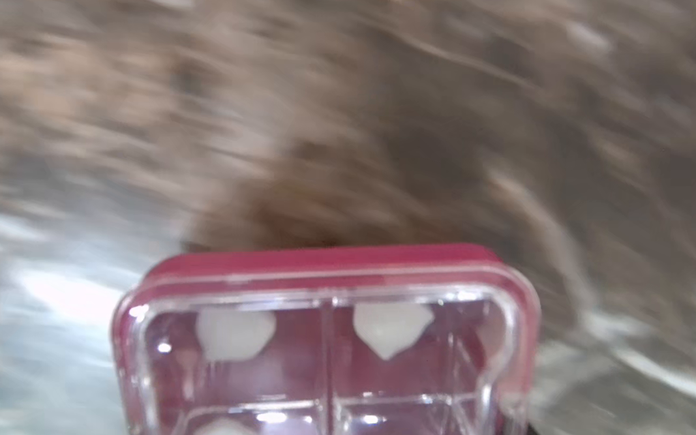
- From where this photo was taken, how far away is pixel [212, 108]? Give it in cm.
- About 7.8 cm
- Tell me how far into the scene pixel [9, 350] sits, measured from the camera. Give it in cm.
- About 8.9 cm
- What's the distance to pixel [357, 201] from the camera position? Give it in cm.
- About 8.6 cm
